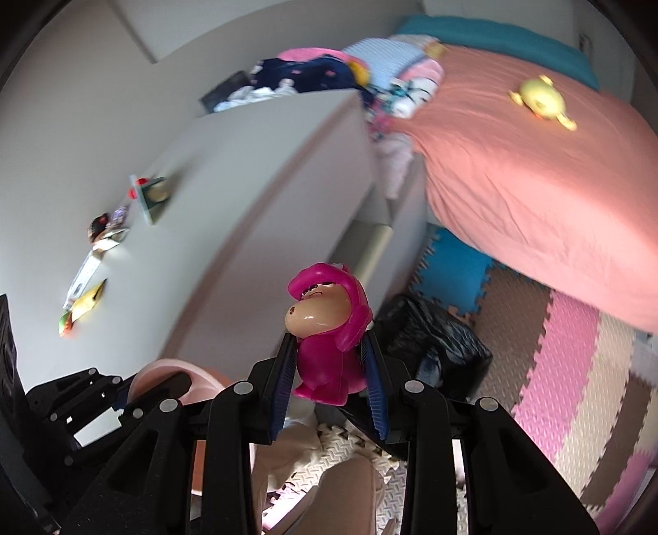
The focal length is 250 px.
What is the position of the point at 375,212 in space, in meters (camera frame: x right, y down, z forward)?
(0.097, -0.133, 0.504)

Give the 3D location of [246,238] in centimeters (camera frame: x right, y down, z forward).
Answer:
(-7.8, -3.7, 23.0)

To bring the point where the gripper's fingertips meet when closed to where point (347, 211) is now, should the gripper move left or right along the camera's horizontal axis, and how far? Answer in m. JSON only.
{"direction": "right", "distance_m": 0.028}

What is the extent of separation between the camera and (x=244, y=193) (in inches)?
9.29

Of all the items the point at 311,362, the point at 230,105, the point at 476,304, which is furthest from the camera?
the point at 476,304

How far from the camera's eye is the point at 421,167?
61.8 cm

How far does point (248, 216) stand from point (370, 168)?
25.1cm

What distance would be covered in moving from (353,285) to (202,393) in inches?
4.72

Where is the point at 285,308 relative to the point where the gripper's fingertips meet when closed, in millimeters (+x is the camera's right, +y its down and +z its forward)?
(-58, 5, 200)

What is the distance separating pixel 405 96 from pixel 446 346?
73.6 cm

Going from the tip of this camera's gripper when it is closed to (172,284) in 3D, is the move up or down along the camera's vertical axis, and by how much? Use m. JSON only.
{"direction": "up", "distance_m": 0.029}

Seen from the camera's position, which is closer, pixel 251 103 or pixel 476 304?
pixel 251 103

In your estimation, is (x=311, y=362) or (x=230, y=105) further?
(x=230, y=105)

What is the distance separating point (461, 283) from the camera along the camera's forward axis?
83.9 cm

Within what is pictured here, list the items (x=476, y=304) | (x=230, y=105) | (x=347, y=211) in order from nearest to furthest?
(x=347, y=211) → (x=230, y=105) → (x=476, y=304)

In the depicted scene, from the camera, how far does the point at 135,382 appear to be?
11.7 centimetres

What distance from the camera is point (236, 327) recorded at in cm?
26.0

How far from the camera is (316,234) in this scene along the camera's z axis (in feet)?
1.079

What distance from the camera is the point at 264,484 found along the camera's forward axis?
0.397 metres

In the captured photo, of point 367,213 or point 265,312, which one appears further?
point 367,213

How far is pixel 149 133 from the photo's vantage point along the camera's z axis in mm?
431

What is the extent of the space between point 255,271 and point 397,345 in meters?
0.648

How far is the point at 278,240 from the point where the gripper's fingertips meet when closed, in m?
0.170

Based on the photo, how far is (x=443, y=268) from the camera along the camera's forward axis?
88.8 cm

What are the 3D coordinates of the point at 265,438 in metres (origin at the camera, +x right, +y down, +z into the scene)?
(-0.019, 0.049, 0.063)

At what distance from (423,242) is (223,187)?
2.721 feet
